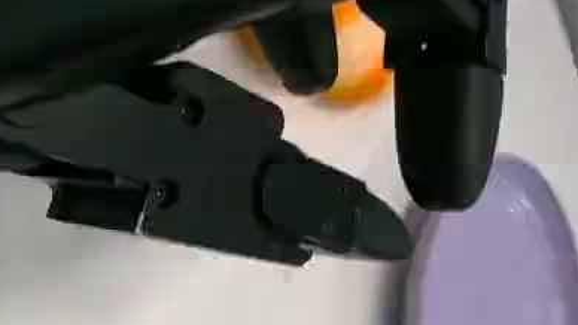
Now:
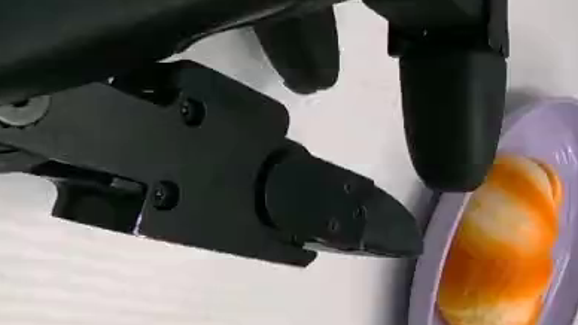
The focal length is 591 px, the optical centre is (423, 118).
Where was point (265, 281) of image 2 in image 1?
out of view
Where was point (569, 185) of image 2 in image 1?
[536, 235]
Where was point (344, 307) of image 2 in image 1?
out of view
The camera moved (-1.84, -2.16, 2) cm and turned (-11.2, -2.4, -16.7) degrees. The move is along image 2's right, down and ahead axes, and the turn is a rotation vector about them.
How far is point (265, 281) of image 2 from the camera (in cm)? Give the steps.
Match in image 1: out of view, so can't triangulate
Depth ~ 21.5 cm
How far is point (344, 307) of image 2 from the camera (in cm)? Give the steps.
Match in image 1: out of view, so can't triangulate
Depth ~ 25.2 cm
